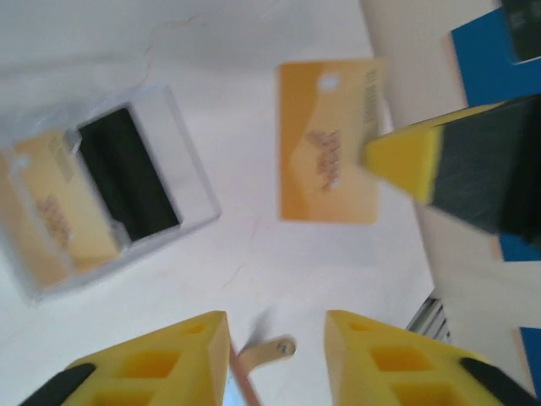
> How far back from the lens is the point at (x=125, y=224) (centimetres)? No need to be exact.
approx. 21 cm
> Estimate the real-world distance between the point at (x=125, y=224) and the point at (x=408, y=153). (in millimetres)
approx. 171 mm
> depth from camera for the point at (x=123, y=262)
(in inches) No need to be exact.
approx. 10 in
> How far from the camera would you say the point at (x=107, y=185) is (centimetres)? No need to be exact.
approx. 21 cm
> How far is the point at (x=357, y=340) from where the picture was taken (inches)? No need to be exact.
approx. 3 in
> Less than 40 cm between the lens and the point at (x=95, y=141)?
yes
